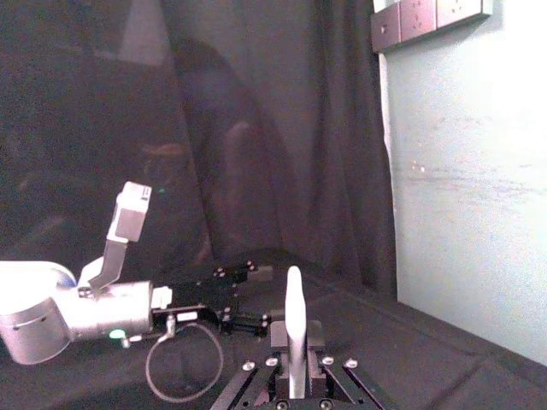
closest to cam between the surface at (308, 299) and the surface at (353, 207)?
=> the surface at (308, 299)
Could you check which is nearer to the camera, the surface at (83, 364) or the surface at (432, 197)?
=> the surface at (83, 364)
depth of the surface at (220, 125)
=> 82.6 cm
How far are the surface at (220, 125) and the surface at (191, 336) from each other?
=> 50.3 cm
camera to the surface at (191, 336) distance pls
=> 52.8 cm
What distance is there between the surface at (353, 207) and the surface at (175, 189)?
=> 47.2 cm
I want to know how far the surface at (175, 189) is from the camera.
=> 81.6 cm
